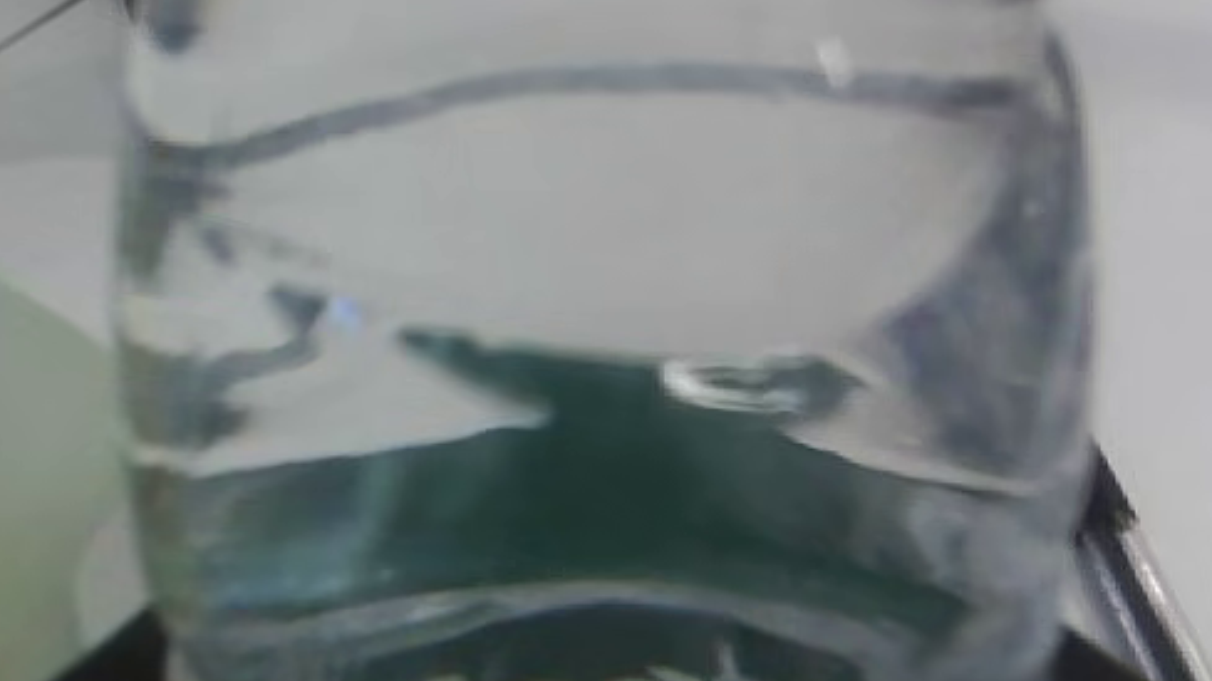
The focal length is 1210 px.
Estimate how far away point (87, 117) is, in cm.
29.8
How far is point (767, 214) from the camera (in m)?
0.268
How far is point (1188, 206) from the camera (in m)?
0.279
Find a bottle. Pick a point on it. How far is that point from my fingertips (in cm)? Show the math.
Where the fingertips would meet: at (591, 530), depth ≈ 12.0 cm
Bottle: at (606, 226), depth ≈ 26.3 cm
Ahead = object depth - fingertip depth = 26.3 - 12.0 = 14.3 cm
Right of the fingertips ≈ 0.6 cm
Down from the fingertips ≈ -2.8 cm
Total distance = √(ahead² + right² + down²) = √(14.3² + 0.6² + (-2.8)²) = 14.6 cm
